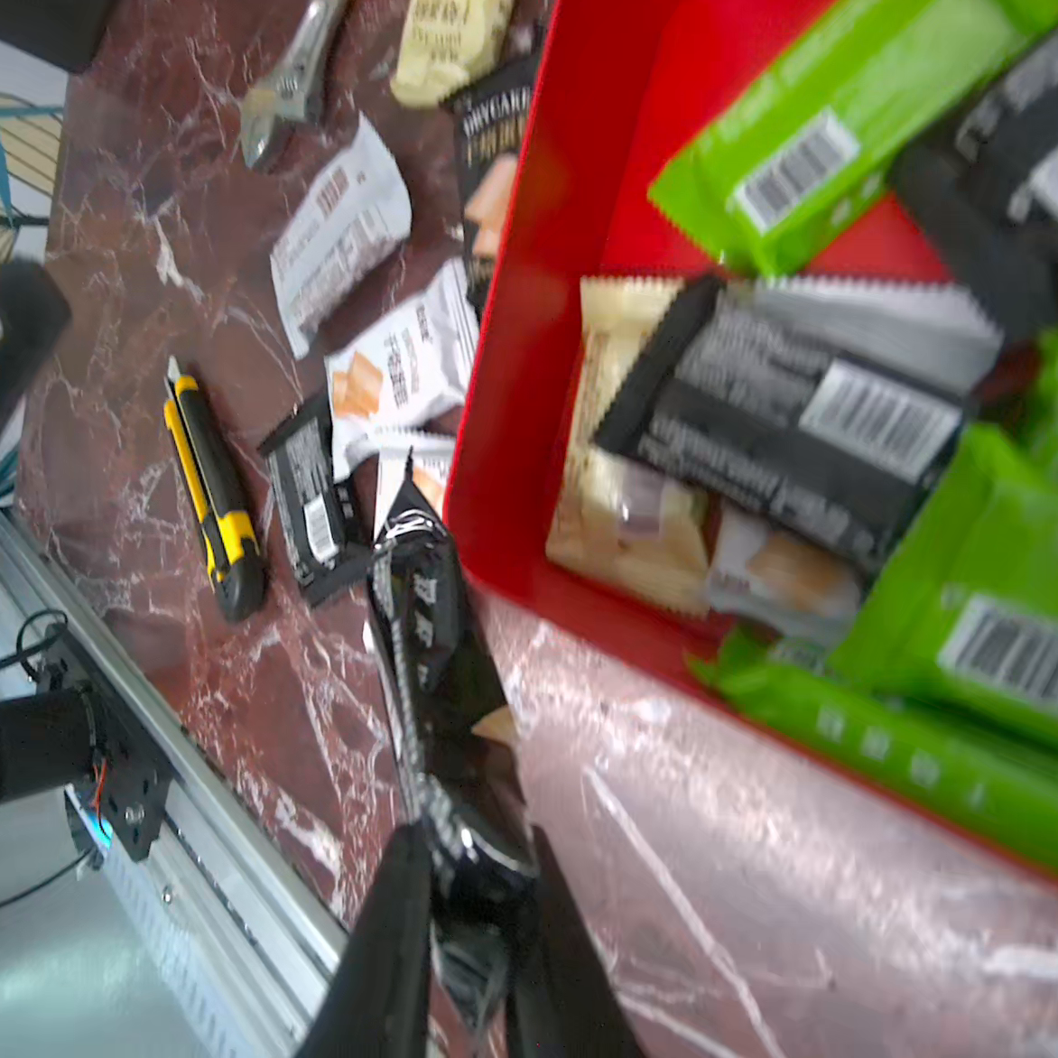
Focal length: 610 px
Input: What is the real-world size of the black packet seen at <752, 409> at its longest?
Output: 7.4 cm
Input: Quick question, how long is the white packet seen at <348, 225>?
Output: 8.7 cm
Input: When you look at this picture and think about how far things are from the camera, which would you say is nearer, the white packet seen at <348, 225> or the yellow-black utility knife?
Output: the white packet
